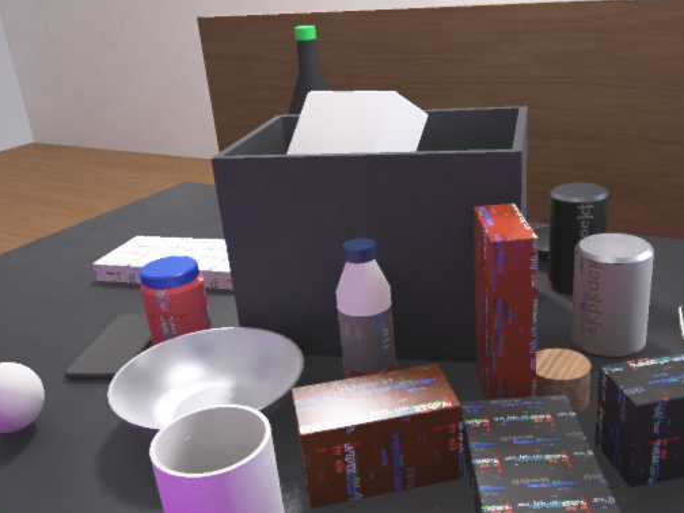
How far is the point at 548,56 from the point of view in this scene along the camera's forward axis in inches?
44.33

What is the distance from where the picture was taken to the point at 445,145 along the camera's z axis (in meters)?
0.86

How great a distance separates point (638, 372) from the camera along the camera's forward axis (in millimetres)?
561

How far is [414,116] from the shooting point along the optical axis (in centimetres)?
76.8

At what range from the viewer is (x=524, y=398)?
608 mm

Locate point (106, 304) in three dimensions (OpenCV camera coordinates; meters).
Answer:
(-0.309, 0.064, 0.969)

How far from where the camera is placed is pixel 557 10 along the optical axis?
1095 mm

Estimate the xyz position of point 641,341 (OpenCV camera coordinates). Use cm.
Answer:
(30.1, 8.5, 72.2)

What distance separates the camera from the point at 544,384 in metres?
0.64

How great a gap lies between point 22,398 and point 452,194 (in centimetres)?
44.2

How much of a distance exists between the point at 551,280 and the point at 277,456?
1.385 feet

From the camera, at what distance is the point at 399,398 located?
57.1 cm

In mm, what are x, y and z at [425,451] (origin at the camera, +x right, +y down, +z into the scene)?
(65, 152, 563)

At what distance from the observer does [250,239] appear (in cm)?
75.3

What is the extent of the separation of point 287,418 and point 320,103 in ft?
1.16
